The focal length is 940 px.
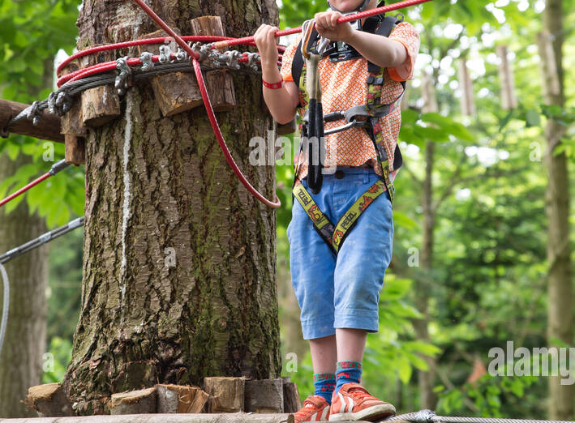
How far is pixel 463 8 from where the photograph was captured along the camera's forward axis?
555 centimetres

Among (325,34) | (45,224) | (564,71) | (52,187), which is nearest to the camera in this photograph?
(325,34)

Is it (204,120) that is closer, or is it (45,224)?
(204,120)

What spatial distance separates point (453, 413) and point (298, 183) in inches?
266

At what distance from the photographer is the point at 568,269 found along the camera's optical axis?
397 inches

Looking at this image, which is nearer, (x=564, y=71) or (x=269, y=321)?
(x=269, y=321)

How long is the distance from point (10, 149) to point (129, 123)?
2640 millimetres

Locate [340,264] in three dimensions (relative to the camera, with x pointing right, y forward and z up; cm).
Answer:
(17, 299, -17)

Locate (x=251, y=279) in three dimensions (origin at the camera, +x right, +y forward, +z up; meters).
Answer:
(-0.12, 3.24, -0.23)

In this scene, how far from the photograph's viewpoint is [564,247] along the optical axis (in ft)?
32.9

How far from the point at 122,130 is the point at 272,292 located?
77cm

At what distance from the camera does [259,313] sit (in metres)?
3.24

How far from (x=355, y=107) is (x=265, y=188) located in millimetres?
497

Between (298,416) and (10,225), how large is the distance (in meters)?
4.93

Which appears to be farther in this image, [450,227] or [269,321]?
[450,227]

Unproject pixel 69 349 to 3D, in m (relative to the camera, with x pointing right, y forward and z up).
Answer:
(-3.15, 13.70, -1.99)

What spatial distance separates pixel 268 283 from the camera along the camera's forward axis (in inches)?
130

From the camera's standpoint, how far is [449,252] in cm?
1627

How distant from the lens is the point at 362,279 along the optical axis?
2901mm

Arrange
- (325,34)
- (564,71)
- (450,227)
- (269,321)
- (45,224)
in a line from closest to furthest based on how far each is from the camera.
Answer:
(325,34), (269,321), (45,224), (564,71), (450,227)

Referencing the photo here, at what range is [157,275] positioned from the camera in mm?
3149

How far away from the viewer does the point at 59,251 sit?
558 inches

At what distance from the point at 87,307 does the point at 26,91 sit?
2.99 m
